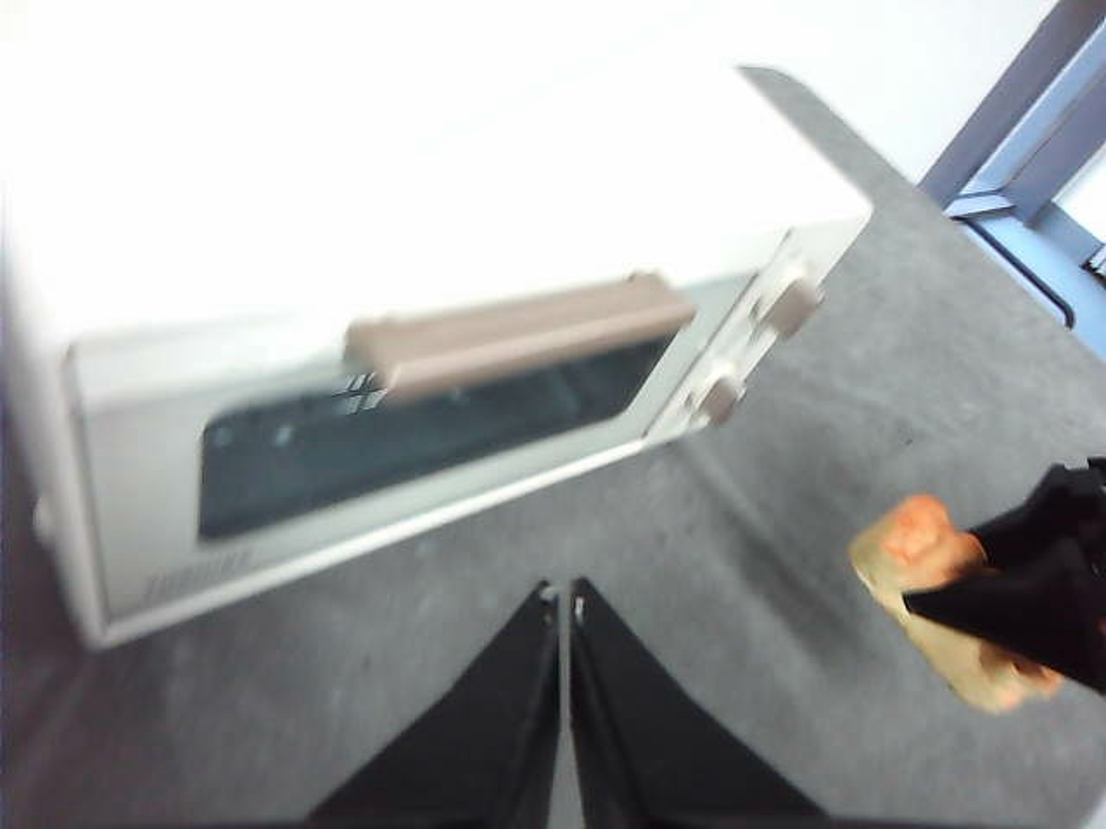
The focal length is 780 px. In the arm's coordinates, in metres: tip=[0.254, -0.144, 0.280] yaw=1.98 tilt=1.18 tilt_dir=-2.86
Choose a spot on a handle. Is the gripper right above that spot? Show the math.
Handle: at (517, 332)
Where the gripper would land: below the image
Error right in the image ≈ 0.000 m
Error up in the image ≈ 0.134 m
Image right, in the arm's axes = (cos(yaw), sin(yaw)) = (cos(1.98), sin(1.98)) = (-0.398, 0.917)
Image up, in the arm's axes = (-sin(yaw), cos(yaw)) = (-0.917, -0.398)
Move = error right × image right + error up × image up = 0.000 × (-0.398, 0.917) + 0.134 × (-0.917, -0.398) = (-0.123, -0.053) m
Target = tip + move = (0.254, -0.144) + (-0.123, -0.053) = (0.131, -0.197) m
Distance to move = √((-0.123)² + (-0.053)²) = 0.134 m
Lined up (within 0.02 m)? 0.134 ≥ 0.02, so no
